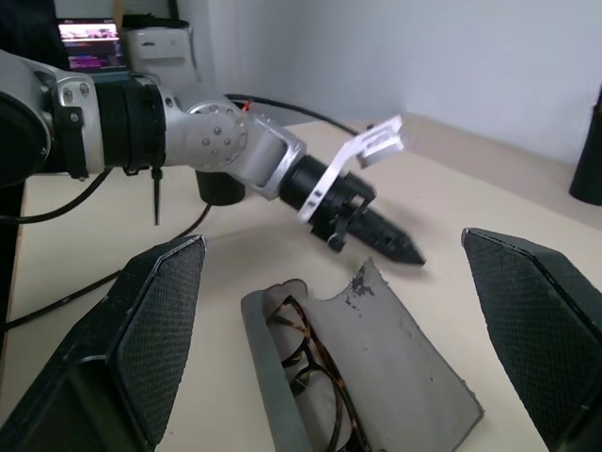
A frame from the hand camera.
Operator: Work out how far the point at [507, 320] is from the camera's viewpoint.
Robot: 81 millimeters
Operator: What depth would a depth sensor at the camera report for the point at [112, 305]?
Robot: 65 millimeters
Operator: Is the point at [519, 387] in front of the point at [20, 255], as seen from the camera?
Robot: yes
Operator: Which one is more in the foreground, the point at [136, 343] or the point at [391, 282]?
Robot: the point at [136, 343]
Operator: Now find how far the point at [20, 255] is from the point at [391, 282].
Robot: 378 millimeters
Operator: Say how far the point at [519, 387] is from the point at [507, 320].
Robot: 13 millimeters
